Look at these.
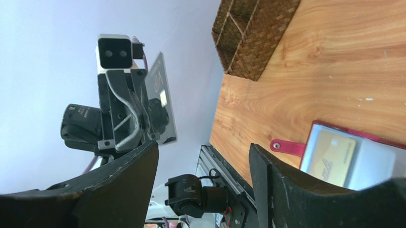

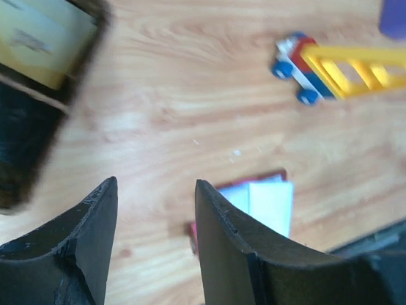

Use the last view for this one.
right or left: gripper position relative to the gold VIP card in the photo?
right
